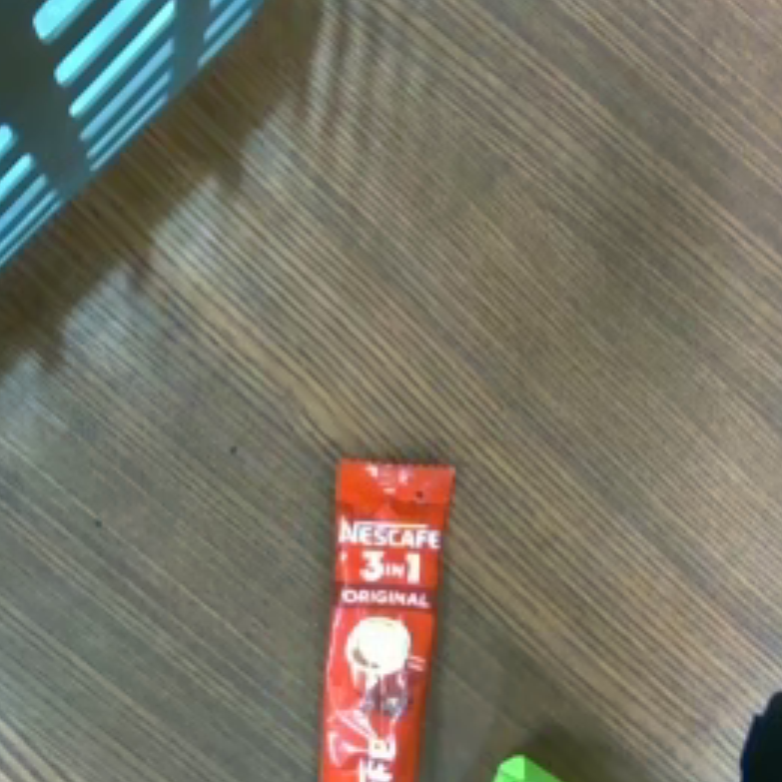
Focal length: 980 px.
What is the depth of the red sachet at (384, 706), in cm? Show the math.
Physical span ≈ 2.8 cm
Edge pixels: (326, 700), (421, 710)
Span in pixels = √((421 − 326)² + (710 − 700)²) = 96 px
Depth = focal length × physical span ÷ span in pixels = 980 × 2.8 ÷ 96 = 28.6 cm
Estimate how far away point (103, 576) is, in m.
0.289
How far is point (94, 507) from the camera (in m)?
0.289
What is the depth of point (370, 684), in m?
0.281
